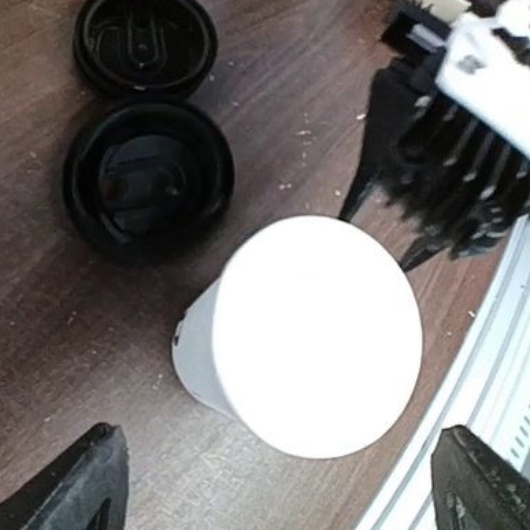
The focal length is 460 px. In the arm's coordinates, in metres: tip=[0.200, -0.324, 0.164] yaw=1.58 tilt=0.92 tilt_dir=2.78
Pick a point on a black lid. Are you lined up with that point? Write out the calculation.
Black lid: pixel (144, 37)
Where the gripper would land if it went straight down: (154, 419)
Gap right in the image ≈ -0.038 m
Gap up in the image ≈ 0.222 m
Image right, in the arm's axes = (cos(yaw), sin(yaw)) = (cos(1.58), sin(1.58)) = (-0.009, 1.000)
Image up, in the arm's axes = (-sin(yaw), cos(yaw)) = (-1.000, -0.009)
Move = gap right × image right + gap up × image up = -0.038 × (-0.009, 1.000) + 0.222 × (-1.000, -0.009) = (-0.222, -0.040) m
Goal = tip + move = (0.200, -0.324) + (-0.222, -0.040) = (-0.022, -0.364) m
Length of the move = √((-0.222)² + (-0.040)²) = 0.226 m
Lined up (within 0.02 m)? 0.226 ≥ 0.02, so no
